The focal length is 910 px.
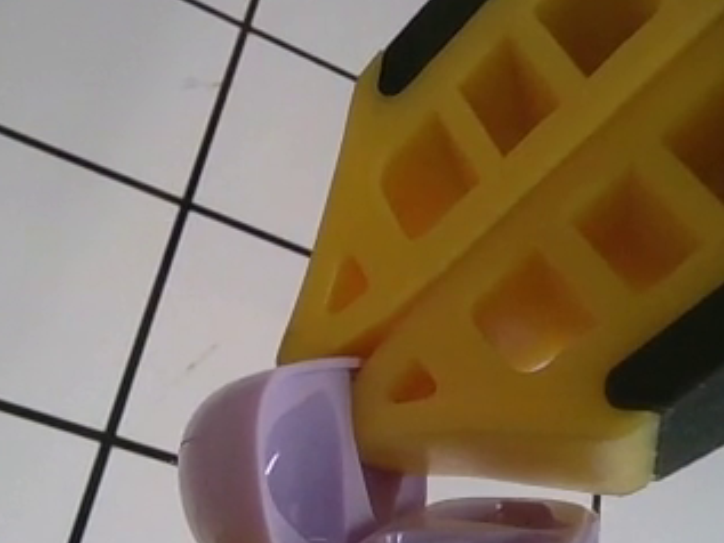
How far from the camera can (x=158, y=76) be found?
37.8cm

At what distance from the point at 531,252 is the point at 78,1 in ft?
1.100

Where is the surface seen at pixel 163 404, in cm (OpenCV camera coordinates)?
(-6.9, 4.7, 31.6)

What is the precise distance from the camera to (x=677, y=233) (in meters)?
0.082

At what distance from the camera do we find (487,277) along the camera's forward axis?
91 millimetres

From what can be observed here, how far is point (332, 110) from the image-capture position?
410 millimetres

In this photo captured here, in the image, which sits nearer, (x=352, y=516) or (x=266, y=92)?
(x=352, y=516)

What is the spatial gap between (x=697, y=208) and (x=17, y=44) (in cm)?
33.0

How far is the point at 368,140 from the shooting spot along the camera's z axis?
102 mm

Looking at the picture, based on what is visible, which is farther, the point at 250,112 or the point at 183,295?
the point at 250,112

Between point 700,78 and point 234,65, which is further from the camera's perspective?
point 234,65

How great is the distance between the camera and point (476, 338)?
90mm

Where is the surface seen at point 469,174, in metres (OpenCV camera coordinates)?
(0.012, -0.010, 0.097)

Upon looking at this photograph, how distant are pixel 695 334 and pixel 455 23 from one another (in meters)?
0.043

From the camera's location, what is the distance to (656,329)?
80 mm

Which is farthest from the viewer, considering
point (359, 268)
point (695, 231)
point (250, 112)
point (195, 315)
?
point (250, 112)

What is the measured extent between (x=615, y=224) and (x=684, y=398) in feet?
0.063

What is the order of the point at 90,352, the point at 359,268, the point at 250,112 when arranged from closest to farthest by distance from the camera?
the point at 359,268, the point at 90,352, the point at 250,112

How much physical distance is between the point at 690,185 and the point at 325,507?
0.046 m

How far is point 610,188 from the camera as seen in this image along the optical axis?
86 mm

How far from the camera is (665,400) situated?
0.257ft

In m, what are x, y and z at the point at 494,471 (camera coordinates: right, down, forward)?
(0.014, 0.022, 0.096)
